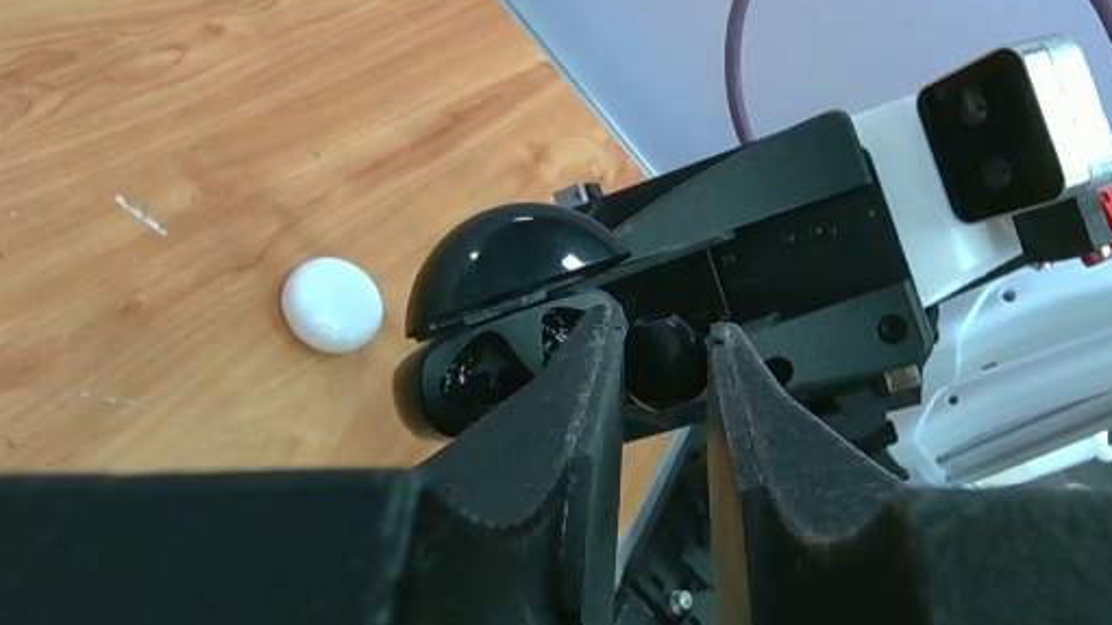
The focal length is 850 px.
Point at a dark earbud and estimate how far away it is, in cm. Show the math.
Location: (664, 362)
Opposite edges: (665, 319), (665, 410)
Size in the image = 410 - 319 = 91 px
Physical size ≈ 1.6 cm
Depth = focal length · physical size / size in the image = 850 · 1.6 / 91 = 14.9 cm
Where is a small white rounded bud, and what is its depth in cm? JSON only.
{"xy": [331, 301], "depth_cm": 41.3}
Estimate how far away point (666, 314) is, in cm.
24.3
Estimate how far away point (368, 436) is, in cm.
41.2
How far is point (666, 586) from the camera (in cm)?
49.2
